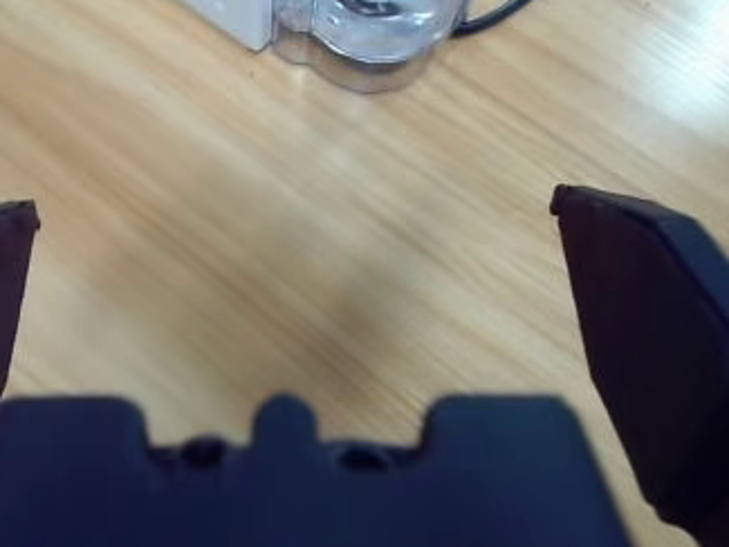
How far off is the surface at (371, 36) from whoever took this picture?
27.0 centimetres
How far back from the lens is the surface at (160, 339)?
26.2 centimetres
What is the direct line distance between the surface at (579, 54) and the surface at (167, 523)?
32.8 centimetres
